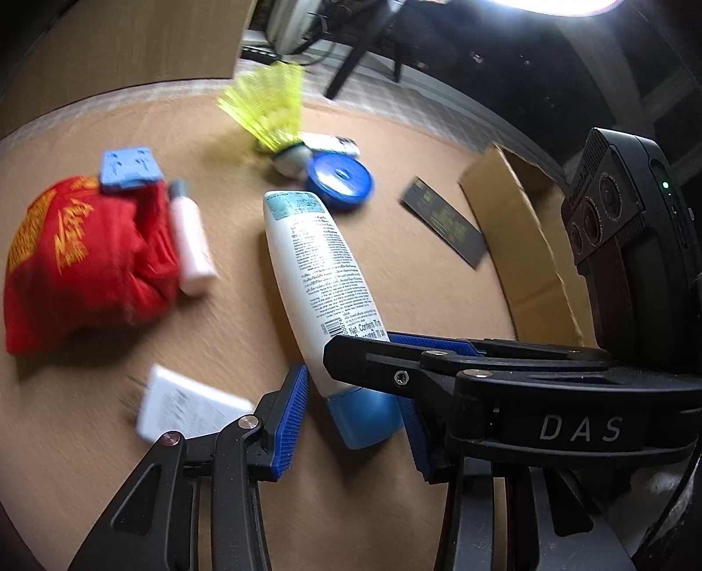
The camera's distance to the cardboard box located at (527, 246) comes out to 192 millimetres.
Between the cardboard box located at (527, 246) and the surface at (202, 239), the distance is 237 millimetres.
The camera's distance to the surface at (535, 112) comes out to 425 millimetres.
